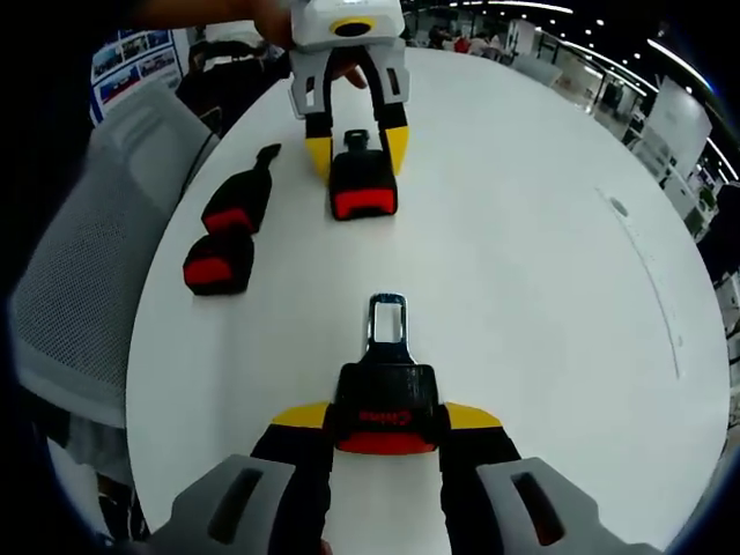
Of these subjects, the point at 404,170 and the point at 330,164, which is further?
the point at 404,170

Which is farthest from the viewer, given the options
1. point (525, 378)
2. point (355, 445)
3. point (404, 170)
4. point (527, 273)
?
point (404, 170)

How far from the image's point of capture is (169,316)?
0.155m

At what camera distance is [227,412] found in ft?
0.406

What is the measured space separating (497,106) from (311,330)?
1.736 feet

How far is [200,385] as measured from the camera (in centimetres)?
13.0

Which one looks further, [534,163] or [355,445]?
[534,163]

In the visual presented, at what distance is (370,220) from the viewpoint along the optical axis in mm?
195

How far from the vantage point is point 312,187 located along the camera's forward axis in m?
0.217

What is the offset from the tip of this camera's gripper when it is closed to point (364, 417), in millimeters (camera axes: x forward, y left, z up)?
(-27, 10, 3)

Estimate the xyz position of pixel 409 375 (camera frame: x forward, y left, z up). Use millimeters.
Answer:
(114, -16, -44)

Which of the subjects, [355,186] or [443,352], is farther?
[355,186]

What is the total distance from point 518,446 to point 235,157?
0.428 m

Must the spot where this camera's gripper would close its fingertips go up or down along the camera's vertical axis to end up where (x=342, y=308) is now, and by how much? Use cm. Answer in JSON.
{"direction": "up", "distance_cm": 4.7}

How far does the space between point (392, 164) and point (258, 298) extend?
0.522 feet

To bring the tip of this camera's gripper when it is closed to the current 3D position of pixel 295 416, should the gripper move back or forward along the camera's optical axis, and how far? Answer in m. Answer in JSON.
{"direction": "back", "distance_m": 0.041}

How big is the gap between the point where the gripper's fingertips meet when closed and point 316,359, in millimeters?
49

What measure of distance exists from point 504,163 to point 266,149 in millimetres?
295

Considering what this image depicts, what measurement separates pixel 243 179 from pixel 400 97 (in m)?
0.159

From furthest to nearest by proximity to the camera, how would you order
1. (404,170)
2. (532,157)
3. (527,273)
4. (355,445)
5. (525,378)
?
(532,157), (404,170), (527,273), (525,378), (355,445)

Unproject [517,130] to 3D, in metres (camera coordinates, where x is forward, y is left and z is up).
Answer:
(0.304, -0.236, 0.263)

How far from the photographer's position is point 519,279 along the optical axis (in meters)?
0.168

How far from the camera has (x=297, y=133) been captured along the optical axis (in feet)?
0.919

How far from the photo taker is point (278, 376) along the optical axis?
0.451 feet

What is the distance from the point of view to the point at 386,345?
0.141 meters

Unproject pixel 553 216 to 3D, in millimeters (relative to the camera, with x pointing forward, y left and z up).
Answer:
(203, -184, 72)

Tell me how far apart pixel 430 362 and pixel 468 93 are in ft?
1.846
